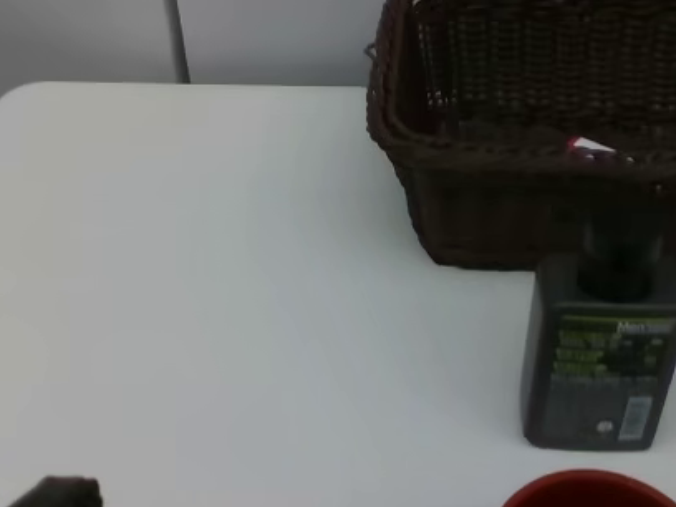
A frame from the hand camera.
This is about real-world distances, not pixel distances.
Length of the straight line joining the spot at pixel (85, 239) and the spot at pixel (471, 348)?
Close to 24.2 centimetres.
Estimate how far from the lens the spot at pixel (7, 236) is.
Close to 61.8 centimetres.
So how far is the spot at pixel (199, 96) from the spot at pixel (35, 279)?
Straight line: 19.3 centimetres.
